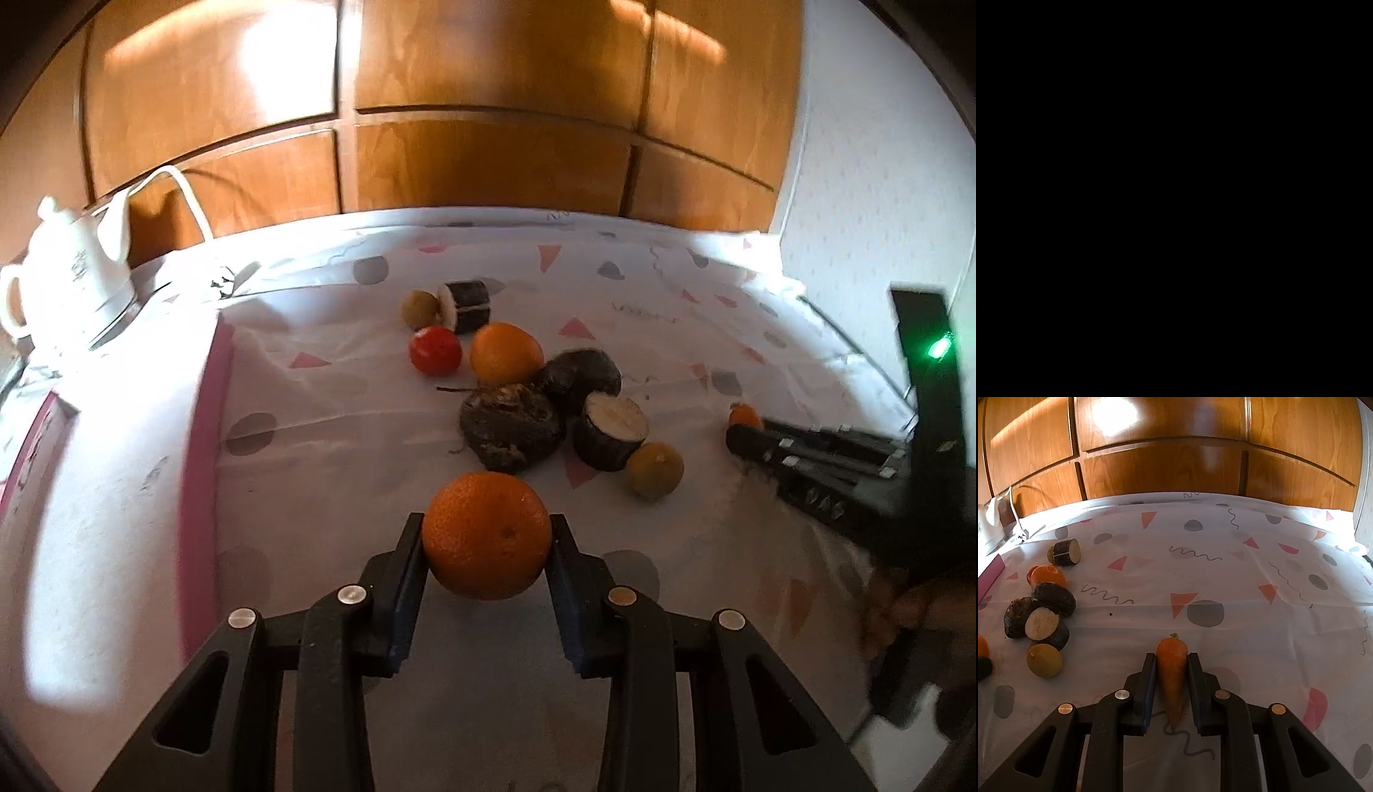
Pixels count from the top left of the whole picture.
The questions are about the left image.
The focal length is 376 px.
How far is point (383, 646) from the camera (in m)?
0.07
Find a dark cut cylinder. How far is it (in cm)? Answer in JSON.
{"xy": [467, 296], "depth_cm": 22.9}
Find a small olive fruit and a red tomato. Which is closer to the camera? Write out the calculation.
Small olive fruit: pixel (419, 306), depth: about 23.8 cm
Red tomato: pixel (434, 349), depth: about 20.3 cm
Depths: 20.3 < 23.8
Closer: red tomato
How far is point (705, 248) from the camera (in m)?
0.46
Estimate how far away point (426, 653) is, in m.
0.10
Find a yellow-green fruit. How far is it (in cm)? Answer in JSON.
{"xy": [655, 471], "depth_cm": 14.7}
